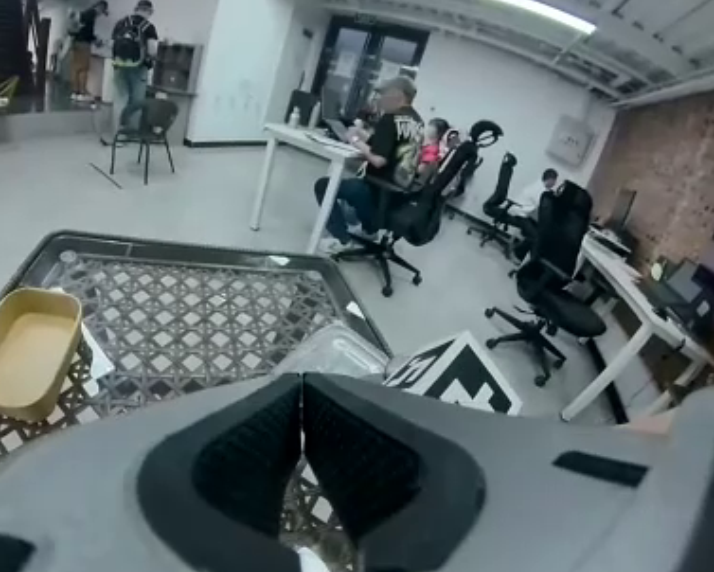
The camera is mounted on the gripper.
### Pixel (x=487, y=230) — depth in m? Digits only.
4.12

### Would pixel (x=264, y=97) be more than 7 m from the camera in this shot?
Nope.

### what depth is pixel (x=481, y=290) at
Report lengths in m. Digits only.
2.50

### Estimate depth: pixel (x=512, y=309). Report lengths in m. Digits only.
2.41

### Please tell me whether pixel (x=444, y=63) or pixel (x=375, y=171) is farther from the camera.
pixel (x=444, y=63)

